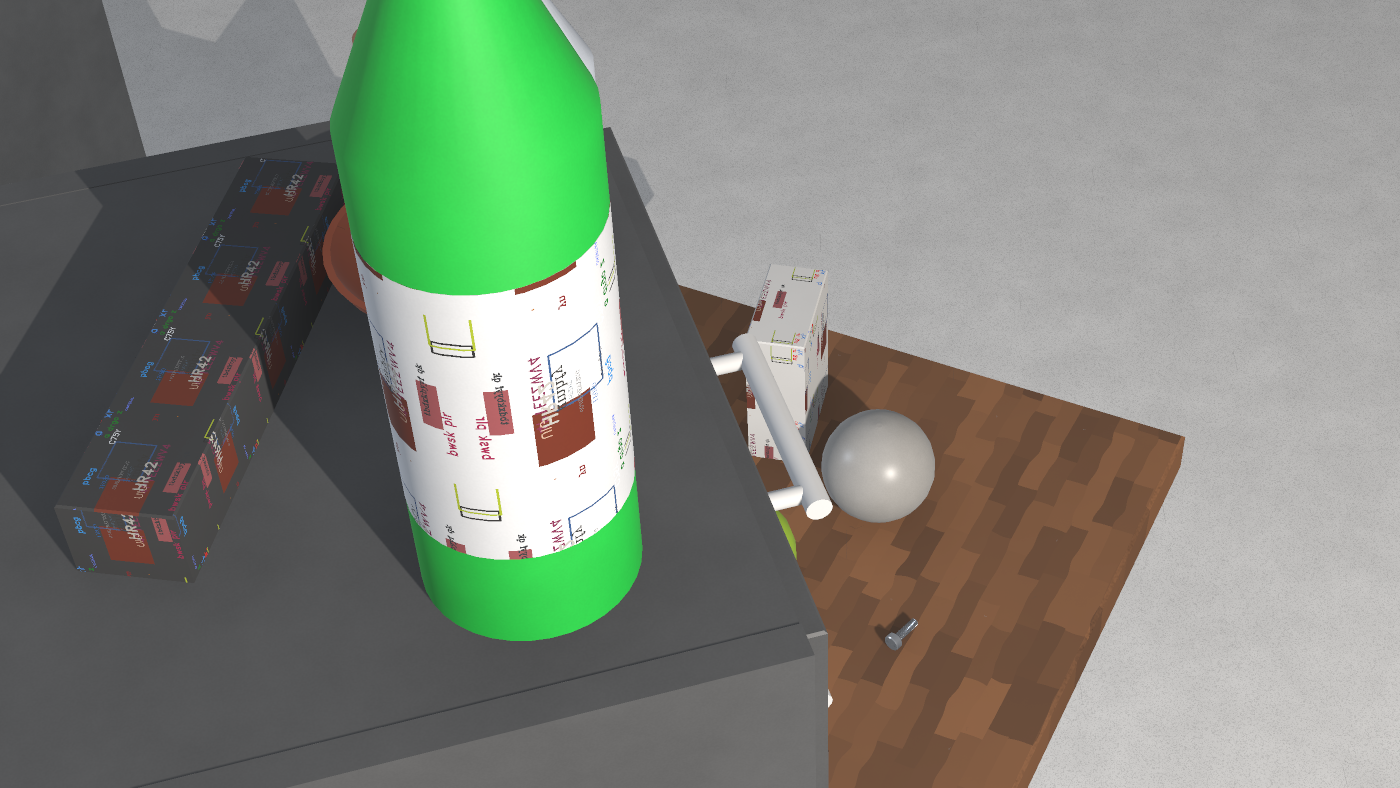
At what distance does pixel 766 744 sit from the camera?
0.69m

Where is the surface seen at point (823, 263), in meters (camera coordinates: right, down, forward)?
(0.153, -0.162, 2.552)

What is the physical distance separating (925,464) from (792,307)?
4.86 inches

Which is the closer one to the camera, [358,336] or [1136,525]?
[358,336]

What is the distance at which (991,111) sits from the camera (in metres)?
2.77

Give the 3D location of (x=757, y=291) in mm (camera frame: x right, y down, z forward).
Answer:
(70, -125, 2519)

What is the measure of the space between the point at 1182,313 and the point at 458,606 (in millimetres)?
1902

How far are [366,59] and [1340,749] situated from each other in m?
1.66

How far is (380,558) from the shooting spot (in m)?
0.71

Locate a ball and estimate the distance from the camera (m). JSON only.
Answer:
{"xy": [878, 466], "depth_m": 1.181}

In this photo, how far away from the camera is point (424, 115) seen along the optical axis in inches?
21.44

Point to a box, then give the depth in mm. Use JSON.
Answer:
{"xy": [205, 379], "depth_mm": 730}

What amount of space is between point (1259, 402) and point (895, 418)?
1.25 meters

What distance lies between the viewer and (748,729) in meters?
0.69

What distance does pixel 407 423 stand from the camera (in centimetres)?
62.6

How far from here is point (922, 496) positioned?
1.20 m

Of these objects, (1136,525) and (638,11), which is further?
(638,11)

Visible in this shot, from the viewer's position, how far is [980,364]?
240.7 centimetres
